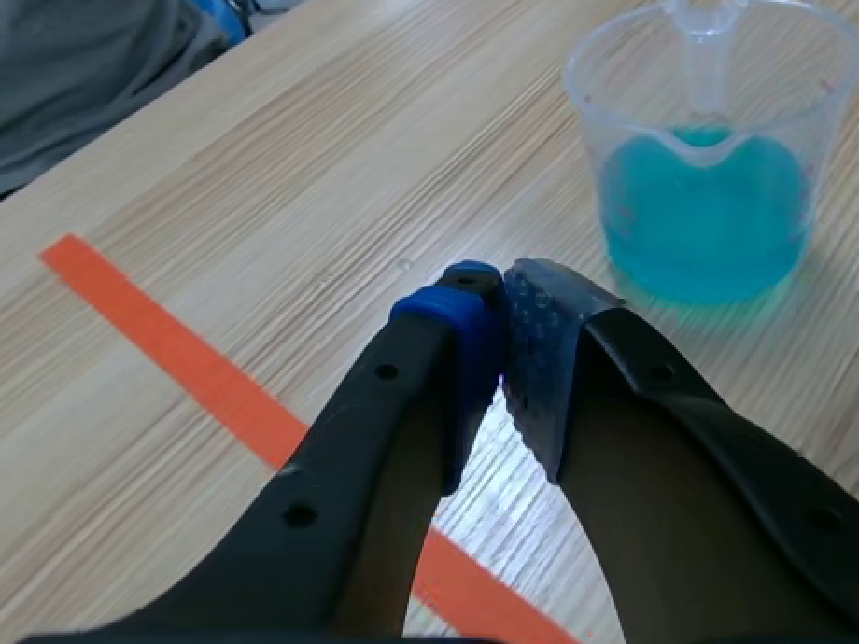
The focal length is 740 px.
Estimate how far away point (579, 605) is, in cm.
21.5
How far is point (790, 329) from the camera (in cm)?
26.6
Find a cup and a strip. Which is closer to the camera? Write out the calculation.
Cup: at (710, 109), depth ≈ 30.0 cm
Strip: at (452, 583), depth ≈ 22.6 cm
Comparison: 22.6 < 30.0
Closer: strip
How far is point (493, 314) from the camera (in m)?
0.118
